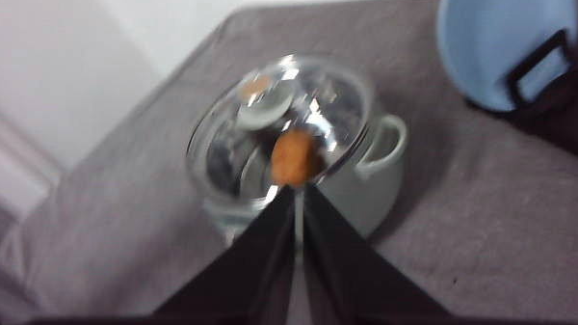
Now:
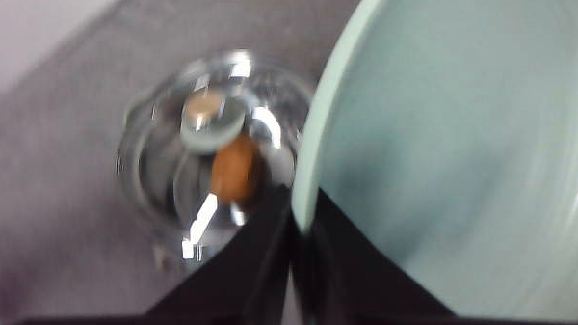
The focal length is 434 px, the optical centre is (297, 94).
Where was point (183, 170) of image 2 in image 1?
[250, 169]
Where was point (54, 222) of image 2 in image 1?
[134, 249]
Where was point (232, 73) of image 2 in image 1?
[283, 77]
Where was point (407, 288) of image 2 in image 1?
on the gripper
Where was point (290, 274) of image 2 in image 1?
on the gripper
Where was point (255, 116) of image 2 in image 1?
[307, 117]
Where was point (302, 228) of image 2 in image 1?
on the gripper
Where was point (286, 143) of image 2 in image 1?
[340, 139]
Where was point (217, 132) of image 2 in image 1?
[270, 109]
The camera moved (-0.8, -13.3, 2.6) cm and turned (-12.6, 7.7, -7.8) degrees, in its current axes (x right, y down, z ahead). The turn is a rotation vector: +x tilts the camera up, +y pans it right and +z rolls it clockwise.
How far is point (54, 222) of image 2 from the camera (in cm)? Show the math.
In image 1: (134, 249)
Lens distortion: small
Without the rotation = (134, 249) rotated by (12.6, -7.7, 7.8) degrees = (59, 127)
Parallax in y = 127 - 222 = -95 px
Pixels from centre = 127 - 94 = 33 px
Depth = (focal length * move down - pixels from centre * move ahead) / parallax = (434 * (-13.3) - 33 * 2.6) / (-95) = (-5772.2 - 85.8) / (-95) = -5858 / (-95) = 61.7 cm
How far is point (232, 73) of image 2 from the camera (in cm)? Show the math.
In image 1: (283, 77)
Lens distortion: small
Without the rotation = (283, 77) rotated by (12.6, -7.7, 7.8) degrees = (232, -28)
Parallax in y = -28 - 73 = -101 px
Pixels from centre = -28 - 94 = -122 px
Depth = (focal length * move down - pixels from centre * move ahead) / parallax = (434 * (-13.3) - (-122) * 2.6) / (-101) = (-5772.2 - (-317.2)) / (-101) = -5455 / (-101) = 54.0 cm
